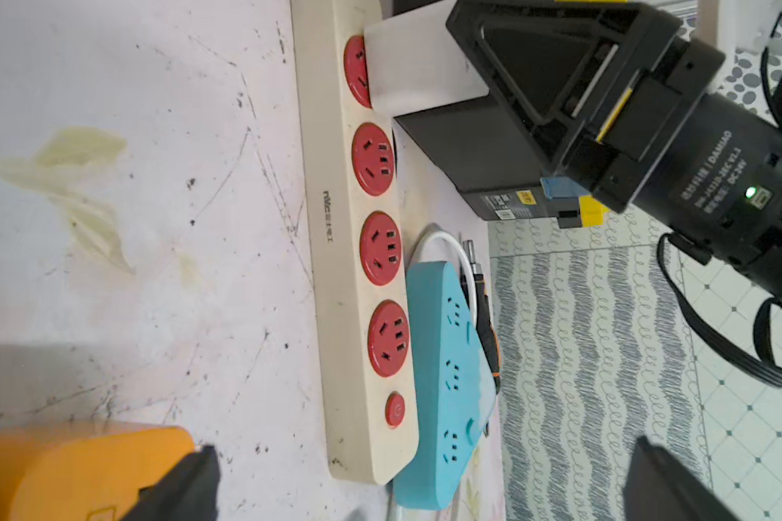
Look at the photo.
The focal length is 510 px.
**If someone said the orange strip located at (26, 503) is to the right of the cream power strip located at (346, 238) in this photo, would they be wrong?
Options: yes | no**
yes

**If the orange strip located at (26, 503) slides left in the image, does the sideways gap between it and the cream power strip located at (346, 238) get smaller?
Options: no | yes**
no

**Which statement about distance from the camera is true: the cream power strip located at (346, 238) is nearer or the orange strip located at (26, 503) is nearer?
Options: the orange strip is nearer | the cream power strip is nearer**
the orange strip is nearer

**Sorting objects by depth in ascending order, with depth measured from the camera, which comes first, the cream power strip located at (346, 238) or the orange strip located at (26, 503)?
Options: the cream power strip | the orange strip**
the orange strip

